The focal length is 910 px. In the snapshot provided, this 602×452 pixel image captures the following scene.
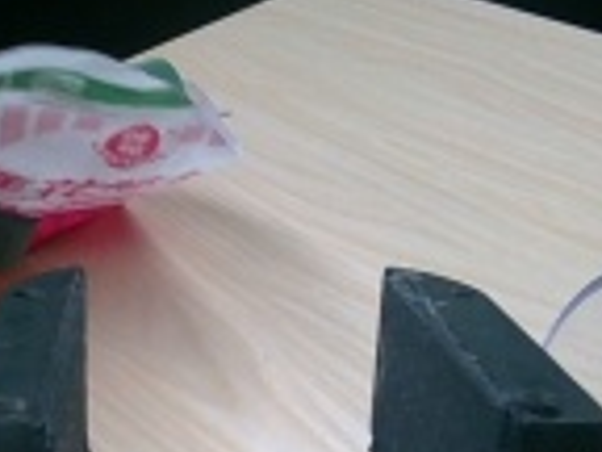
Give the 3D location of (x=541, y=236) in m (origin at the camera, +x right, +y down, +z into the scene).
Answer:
(0.105, 0.006, 0.431)

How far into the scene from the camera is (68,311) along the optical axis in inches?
3.63

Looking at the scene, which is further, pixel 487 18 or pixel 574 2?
pixel 574 2

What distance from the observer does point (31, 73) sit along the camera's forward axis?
0.319 metres

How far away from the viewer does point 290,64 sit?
590mm

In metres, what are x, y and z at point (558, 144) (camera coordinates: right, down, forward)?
(0.128, -0.041, 0.495)

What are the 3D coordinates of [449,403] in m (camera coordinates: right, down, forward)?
(0.013, 0.016, 0.086)

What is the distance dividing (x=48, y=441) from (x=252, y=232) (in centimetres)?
37.6

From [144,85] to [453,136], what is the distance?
0.213 meters

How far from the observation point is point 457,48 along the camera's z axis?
0.597 metres

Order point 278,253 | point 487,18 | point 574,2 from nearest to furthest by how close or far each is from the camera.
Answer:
point 278,253 < point 487,18 < point 574,2

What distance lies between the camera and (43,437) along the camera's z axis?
2.71 inches

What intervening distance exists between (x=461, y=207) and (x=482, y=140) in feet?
0.215

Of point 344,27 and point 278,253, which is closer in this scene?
point 278,253

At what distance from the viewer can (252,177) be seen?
48.5 centimetres

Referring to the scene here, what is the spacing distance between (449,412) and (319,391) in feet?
0.900

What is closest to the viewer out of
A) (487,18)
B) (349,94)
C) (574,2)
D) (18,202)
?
(18,202)

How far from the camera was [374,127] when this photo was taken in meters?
0.519

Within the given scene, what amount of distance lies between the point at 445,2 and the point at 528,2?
1.068 meters

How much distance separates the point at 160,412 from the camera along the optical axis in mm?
348

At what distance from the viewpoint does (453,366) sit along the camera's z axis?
0.085 meters

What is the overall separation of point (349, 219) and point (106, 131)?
0.148 metres
